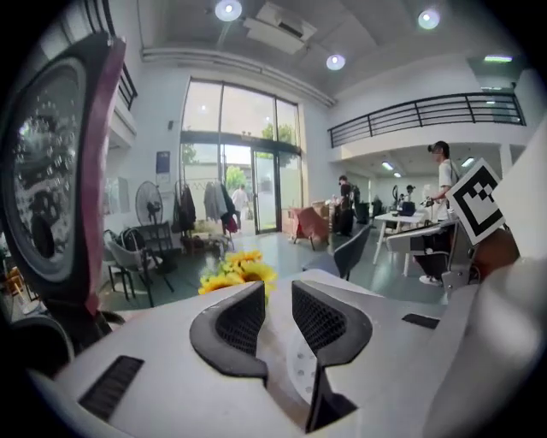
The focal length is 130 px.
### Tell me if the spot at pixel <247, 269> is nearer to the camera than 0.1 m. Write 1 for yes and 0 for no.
0

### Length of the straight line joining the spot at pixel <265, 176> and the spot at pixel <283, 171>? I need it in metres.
Just about 0.65 m.

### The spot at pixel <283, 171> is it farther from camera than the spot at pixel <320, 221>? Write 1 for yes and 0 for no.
1

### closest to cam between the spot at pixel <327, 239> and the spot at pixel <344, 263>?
Looks like the spot at pixel <344, 263>.

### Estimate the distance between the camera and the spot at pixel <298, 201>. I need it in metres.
It's 4.29 m away.

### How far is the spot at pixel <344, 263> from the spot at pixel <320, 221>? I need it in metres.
1.72 m

